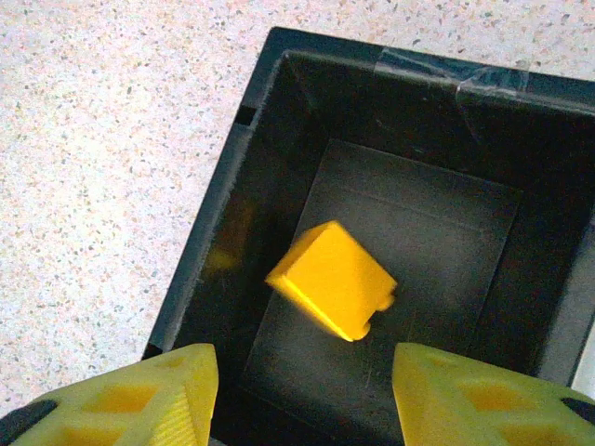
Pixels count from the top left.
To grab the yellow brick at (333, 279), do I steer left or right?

right

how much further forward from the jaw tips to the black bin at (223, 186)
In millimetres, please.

~51mm

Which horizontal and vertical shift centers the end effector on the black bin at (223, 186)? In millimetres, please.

left 28mm, up 29mm

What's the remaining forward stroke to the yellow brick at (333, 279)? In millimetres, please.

~55mm

